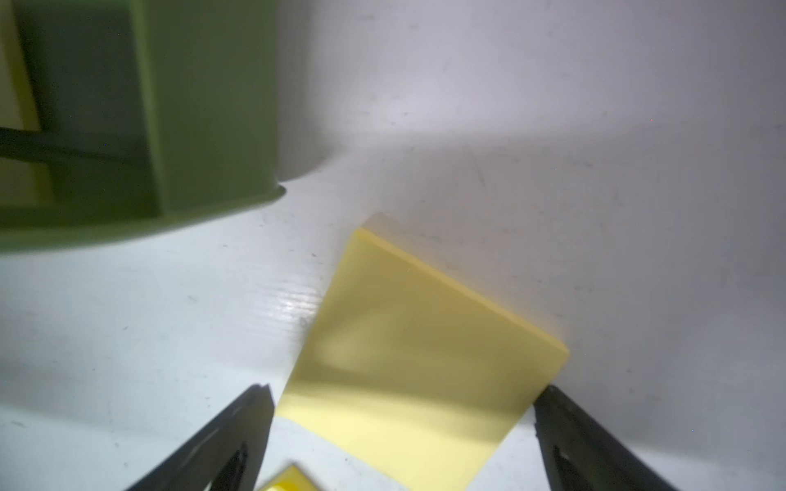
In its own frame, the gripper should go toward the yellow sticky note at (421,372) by 9 millimeters right and 8 millimeters up.
